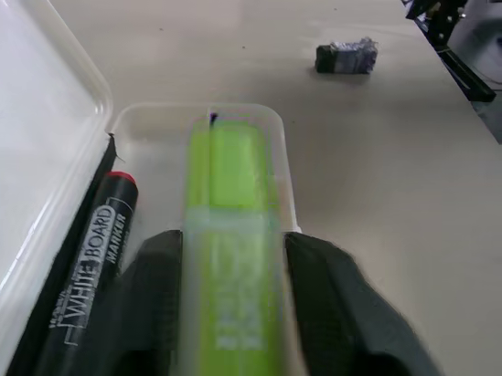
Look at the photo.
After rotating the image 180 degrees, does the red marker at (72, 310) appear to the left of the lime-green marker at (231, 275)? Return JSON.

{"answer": "no"}

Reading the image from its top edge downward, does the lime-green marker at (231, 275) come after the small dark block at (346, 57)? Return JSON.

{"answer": "yes"}

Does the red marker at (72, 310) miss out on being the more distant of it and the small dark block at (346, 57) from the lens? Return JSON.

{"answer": "yes"}

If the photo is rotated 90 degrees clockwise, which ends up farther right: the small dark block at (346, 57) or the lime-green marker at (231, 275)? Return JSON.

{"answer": "the small dark block"}

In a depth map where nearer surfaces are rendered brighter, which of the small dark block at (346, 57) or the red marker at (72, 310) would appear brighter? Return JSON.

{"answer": "the red marker"}

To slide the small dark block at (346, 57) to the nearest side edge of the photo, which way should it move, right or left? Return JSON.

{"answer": "right"}

